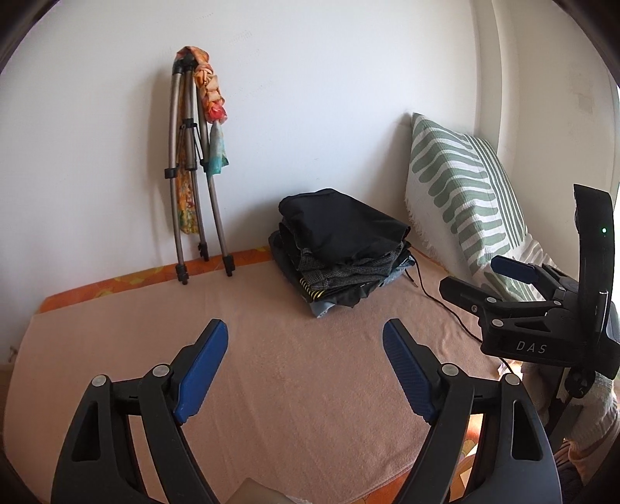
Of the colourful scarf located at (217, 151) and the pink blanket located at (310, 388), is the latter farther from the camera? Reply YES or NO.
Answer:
NO.
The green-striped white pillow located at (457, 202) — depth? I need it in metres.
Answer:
About 0.542 m from the camera.
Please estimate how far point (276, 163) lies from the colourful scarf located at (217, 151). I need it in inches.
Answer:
It's about 7.6 in.
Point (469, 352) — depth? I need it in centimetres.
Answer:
That's 33.8 cm.
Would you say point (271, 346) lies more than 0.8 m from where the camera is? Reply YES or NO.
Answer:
NO.
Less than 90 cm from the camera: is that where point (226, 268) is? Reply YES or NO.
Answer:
YES.
